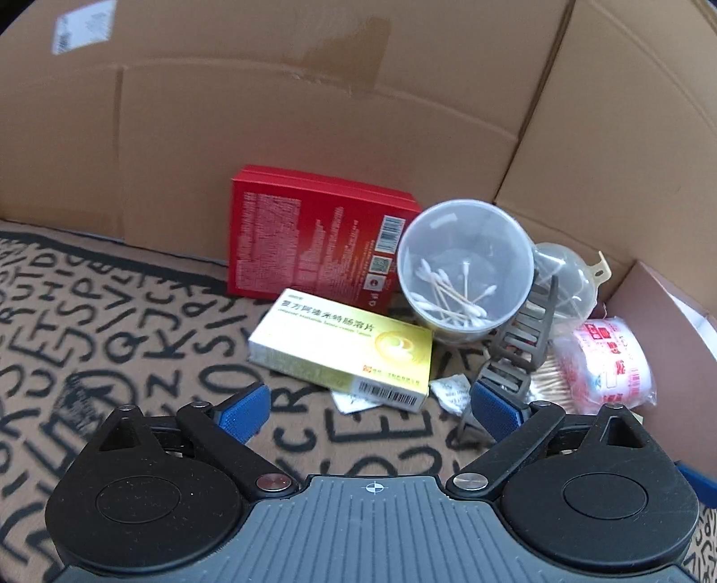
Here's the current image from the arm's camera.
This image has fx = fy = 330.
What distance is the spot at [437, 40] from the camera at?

18.1 cm

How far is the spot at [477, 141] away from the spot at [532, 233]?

10.3 cm

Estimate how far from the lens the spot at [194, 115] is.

20.0 cm

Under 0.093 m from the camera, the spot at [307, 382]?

no

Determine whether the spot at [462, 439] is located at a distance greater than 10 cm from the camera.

yes

